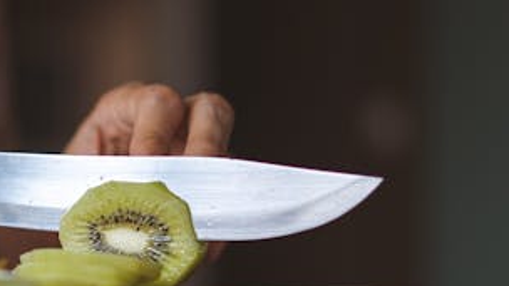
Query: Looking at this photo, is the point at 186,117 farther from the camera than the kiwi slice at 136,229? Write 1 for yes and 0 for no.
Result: 1
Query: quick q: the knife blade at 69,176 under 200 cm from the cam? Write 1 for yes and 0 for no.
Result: 1
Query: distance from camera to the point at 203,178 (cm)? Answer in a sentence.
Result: From the lens, the point at 203,178 is about 77.0 cm away.
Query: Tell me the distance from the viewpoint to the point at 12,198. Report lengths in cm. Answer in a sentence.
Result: Relative to the camera, the point at 12,198 sits at a depth of 77.0 cm.
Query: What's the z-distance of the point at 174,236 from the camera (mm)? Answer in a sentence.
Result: From the lens, the point at 174,236 is about 730 mm away.
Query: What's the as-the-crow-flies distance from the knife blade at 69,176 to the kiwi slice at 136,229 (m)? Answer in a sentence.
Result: The knife blade at 69,176 and the kiwi slice at 136,229 are 0.048 m apart.
